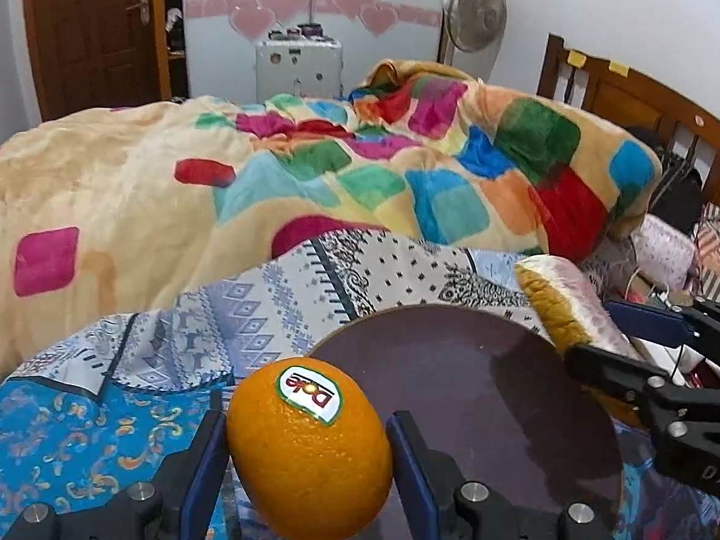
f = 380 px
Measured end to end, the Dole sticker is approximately 0.019 meters.
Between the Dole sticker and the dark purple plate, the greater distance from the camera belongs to the dark purple plate.
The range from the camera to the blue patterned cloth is 0.171 meters.
